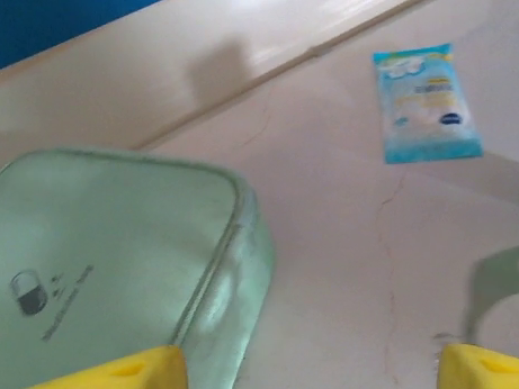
How much jaw opening does the blue-and-white packet require? (in m) Digits only. Answer: 0.085
